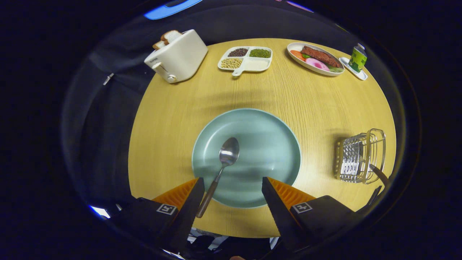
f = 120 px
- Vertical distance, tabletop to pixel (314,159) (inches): 0
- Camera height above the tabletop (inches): 9
